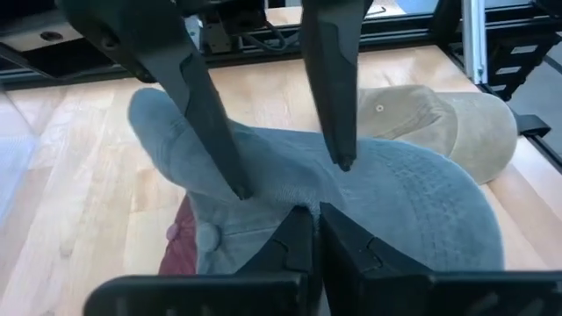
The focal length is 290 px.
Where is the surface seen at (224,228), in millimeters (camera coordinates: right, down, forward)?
(-27, 30, 128)

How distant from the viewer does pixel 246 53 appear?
0.438 m

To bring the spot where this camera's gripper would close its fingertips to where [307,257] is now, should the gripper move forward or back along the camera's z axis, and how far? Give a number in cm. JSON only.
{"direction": "back", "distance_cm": 4.4}

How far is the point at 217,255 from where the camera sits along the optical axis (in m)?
0.130

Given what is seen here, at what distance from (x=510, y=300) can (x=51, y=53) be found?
16.8 cm

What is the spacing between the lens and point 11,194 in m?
0.299

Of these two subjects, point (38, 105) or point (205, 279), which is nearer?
point (205, 279)

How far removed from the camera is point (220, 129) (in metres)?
0.096

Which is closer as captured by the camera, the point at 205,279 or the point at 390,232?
the point at 205,279

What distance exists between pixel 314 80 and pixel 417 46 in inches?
17.90

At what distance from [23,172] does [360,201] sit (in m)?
0.376

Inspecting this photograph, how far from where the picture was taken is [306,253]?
6.7 cm

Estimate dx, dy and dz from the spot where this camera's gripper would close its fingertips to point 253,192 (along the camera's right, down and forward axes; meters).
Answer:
(-0.022, -0.007, 0.001)

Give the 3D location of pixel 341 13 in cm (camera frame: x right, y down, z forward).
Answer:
(1.9, -4.8, 9.2)

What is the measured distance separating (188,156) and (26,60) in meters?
0.073

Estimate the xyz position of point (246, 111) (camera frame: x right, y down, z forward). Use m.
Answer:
(-0.049, -0.067, 0.380)

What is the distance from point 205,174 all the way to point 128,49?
54mm

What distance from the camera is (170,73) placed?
0.300 ft

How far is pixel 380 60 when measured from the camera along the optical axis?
17.87 inches

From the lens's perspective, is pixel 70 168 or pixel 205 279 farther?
pixel 70 168

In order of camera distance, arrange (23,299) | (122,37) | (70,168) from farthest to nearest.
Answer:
(70,168) → (23,299) → (122,37)

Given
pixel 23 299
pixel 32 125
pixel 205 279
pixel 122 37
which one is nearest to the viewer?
pixel 205 279

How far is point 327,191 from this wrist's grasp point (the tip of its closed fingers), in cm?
1.1

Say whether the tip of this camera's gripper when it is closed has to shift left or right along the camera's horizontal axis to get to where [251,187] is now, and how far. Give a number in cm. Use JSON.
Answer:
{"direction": "left", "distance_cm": 2.2}

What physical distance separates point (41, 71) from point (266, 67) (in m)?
0.347

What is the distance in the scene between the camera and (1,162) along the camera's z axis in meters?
0.322

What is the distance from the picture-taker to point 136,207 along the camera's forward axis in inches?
11.40
